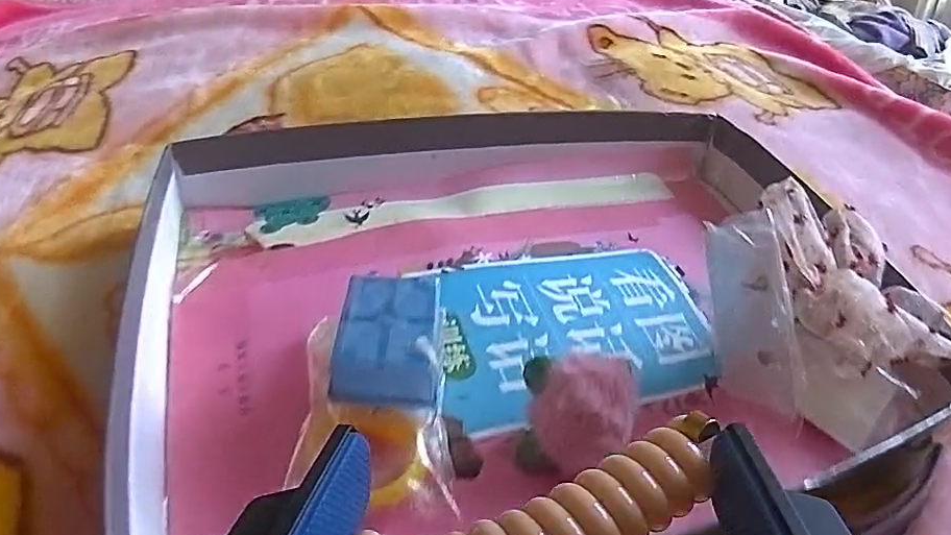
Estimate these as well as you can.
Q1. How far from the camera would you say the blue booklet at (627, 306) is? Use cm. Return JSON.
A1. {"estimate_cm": 26.5}

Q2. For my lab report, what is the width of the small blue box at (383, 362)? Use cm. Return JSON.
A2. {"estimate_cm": 3.0}

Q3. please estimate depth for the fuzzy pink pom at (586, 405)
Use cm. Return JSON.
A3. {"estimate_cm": 18.2}

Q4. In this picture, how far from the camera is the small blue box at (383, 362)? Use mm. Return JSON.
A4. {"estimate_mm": 172}

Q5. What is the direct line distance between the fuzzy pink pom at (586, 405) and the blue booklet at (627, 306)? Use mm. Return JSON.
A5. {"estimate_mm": 90}

